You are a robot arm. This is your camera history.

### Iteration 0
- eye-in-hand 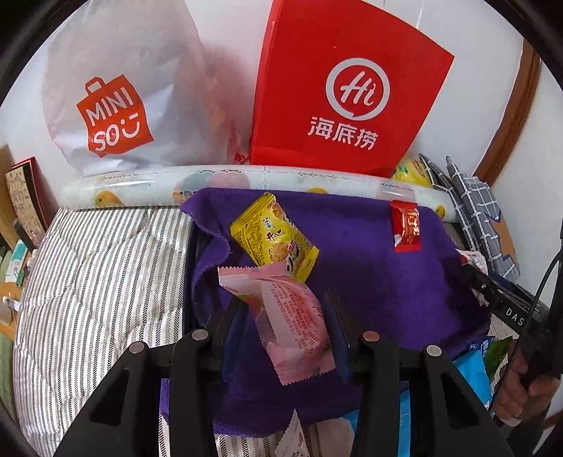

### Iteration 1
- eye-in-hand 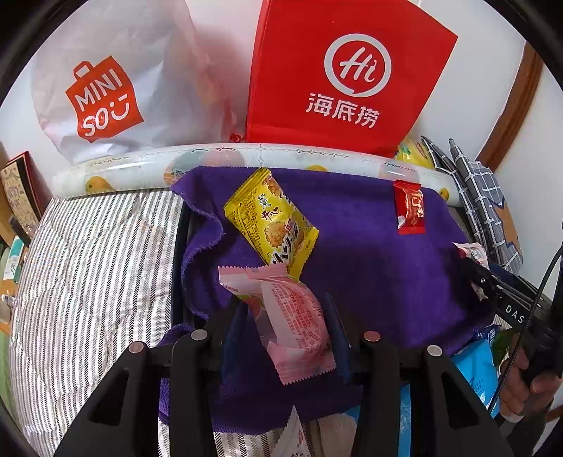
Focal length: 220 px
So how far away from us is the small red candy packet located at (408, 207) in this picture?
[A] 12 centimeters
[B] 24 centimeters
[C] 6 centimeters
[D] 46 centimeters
[B]
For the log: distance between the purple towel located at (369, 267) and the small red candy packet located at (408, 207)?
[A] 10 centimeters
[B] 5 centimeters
[A]
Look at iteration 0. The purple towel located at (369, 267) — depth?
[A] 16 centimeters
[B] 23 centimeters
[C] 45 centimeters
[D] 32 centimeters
[B]
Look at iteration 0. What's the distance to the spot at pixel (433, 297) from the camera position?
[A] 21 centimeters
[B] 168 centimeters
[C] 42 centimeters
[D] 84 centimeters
[A]
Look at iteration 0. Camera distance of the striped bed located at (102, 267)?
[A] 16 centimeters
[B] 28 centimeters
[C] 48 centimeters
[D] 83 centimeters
[A]
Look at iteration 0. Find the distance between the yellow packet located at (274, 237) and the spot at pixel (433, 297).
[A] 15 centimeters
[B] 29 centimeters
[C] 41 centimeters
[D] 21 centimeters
[D]
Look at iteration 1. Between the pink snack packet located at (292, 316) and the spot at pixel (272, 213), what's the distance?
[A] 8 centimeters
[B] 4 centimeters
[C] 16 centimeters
[A]
